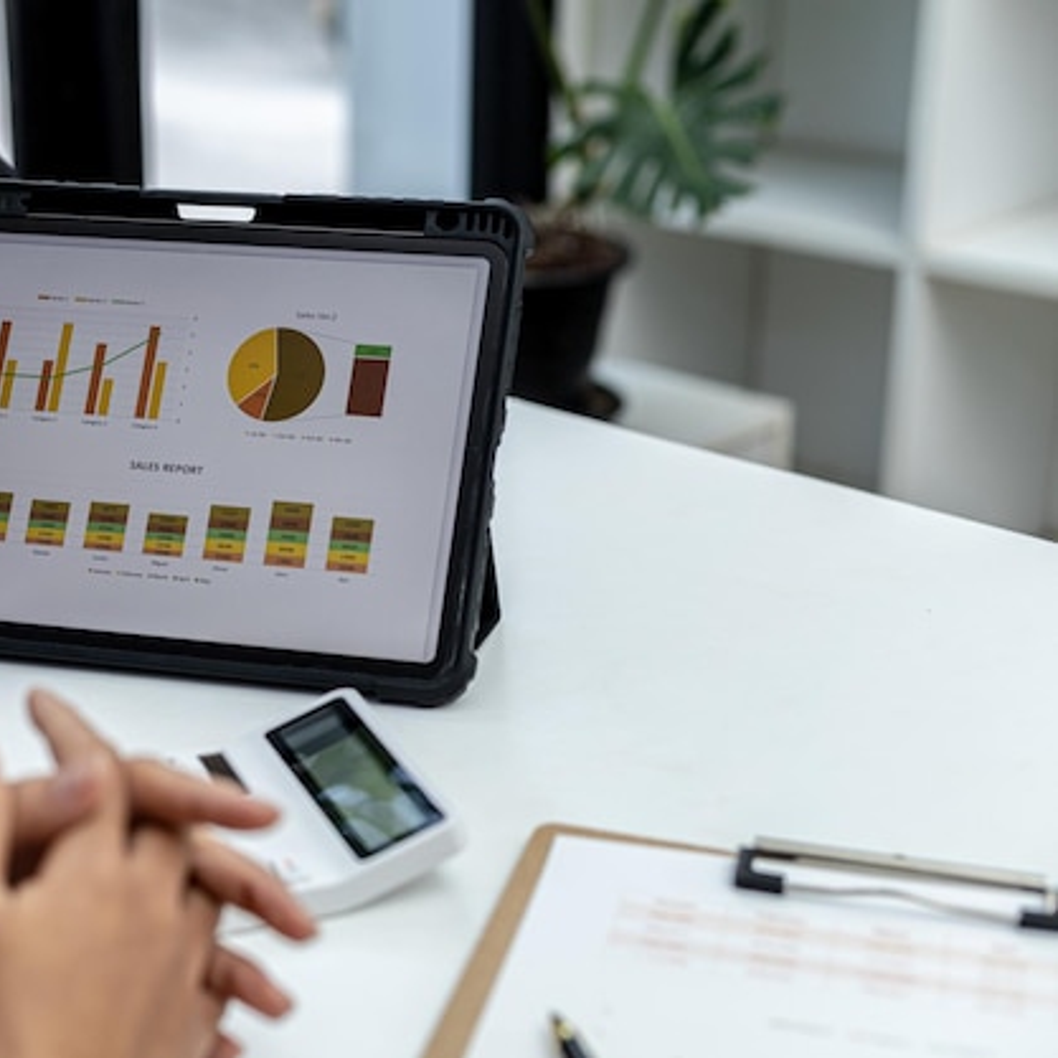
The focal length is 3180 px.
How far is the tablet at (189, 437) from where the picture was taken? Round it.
128 cm.
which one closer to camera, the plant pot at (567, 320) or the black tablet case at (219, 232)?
The black tablet case.
